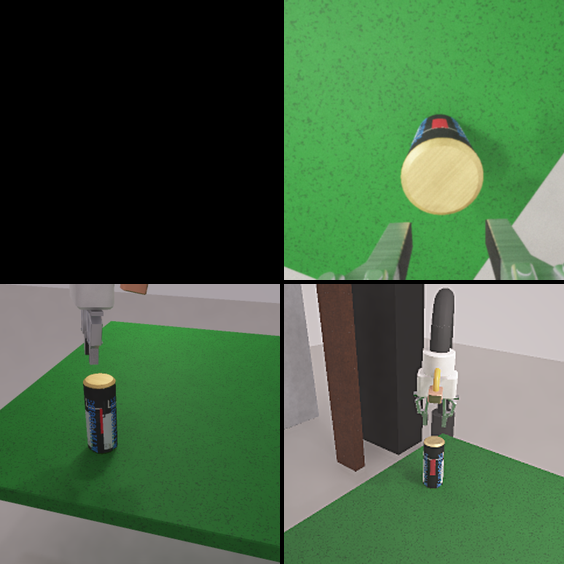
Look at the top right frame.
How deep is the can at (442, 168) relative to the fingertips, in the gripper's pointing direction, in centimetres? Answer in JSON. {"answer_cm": 3.6}
